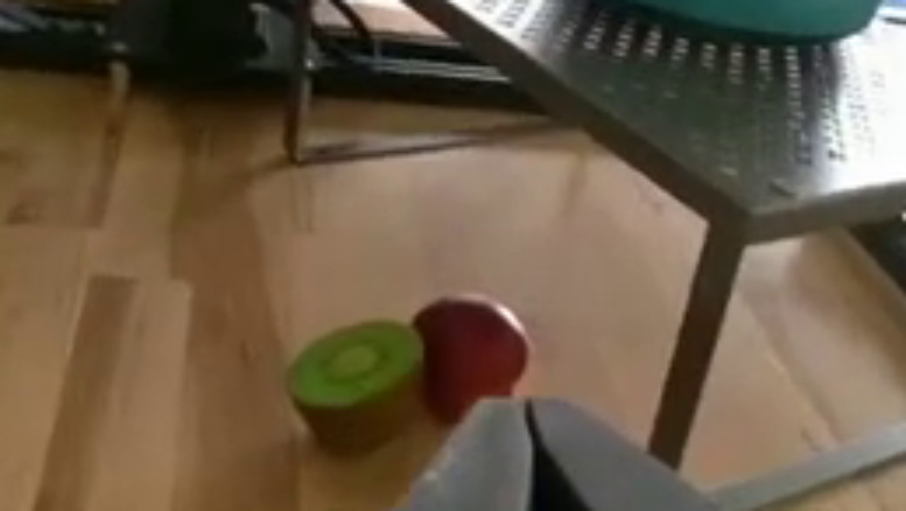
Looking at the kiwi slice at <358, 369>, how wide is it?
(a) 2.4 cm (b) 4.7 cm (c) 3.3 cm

b

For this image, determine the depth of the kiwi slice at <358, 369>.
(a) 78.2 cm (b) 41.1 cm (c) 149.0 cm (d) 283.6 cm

b

